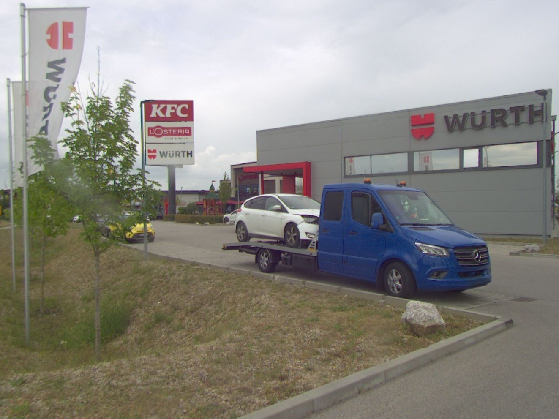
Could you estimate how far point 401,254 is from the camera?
791cm

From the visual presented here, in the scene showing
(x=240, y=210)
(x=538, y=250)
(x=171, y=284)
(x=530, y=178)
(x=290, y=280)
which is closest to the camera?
(x=290, y=280)

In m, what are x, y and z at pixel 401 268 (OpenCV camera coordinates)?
(2.23, 1.06, 7.89)

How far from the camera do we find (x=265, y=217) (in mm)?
11864

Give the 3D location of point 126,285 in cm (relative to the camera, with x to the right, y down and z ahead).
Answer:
(-484, 230, 1296)

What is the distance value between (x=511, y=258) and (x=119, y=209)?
11.6 meters

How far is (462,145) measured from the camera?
71.9 ft

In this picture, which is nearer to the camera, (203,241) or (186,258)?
(186,258)

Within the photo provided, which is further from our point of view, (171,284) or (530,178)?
(530,178)

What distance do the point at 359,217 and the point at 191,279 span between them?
478 centimetres

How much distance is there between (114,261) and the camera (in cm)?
1649

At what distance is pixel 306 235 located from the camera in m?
10.4

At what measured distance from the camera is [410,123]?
914 inches

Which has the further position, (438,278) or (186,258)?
(186,258)

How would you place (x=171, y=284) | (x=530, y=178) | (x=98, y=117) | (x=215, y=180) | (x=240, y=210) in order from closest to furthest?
(x=98, y=117) < (x=171, y=284) < (x=240, y=210) < (x=530, y=178) < (x=215, y=180)

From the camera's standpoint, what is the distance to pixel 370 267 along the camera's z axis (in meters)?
8.57

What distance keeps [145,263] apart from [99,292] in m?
1.85

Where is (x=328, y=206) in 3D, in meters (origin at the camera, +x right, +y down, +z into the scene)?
(1.13, -0.07, 9.86)

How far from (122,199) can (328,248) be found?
4626mm

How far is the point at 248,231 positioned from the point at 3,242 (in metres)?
30.1

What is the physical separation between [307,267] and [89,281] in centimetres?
951

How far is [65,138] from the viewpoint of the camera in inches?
281

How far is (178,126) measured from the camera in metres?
68.9
